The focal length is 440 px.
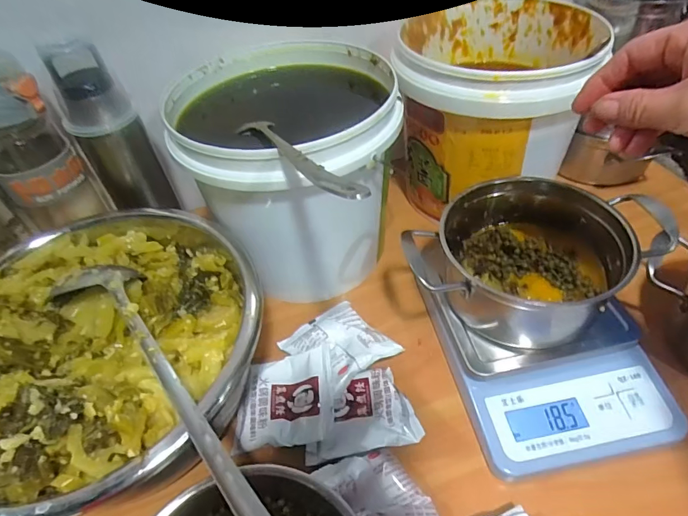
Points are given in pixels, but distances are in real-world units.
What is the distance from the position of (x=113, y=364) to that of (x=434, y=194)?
0.36 meters

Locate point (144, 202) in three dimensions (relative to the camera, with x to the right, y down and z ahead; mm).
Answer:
(-213, -59, 465)

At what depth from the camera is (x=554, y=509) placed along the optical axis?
1.064 ft

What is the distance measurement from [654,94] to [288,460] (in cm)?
35.0

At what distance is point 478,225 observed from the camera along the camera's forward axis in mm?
432

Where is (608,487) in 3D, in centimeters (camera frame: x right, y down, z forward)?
(20.2, 17.4, 33.1)

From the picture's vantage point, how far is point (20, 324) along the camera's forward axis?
322 millimetres

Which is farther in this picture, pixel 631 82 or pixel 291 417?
pixel 291 417

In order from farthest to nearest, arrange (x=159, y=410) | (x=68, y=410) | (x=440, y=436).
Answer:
(x=440, y=436), (x=159, y=410), (x=68, y=410)

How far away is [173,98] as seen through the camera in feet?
1.32

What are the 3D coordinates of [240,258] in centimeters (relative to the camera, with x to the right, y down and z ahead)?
(-8.9, 0.1, 37.4)

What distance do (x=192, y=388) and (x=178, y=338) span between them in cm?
3.9

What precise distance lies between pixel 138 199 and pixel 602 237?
1.487 feet

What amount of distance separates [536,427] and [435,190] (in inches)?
10.46

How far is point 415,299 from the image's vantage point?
467mm

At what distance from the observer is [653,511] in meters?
0.32

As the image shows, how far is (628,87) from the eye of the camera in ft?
0.86

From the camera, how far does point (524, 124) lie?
410 millimetres

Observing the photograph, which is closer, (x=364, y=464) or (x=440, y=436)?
(x=364, y=464)

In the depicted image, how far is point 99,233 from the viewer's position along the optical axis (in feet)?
1.42

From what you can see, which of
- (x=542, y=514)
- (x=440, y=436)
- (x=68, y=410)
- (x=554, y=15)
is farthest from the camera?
(x=554, y=15)
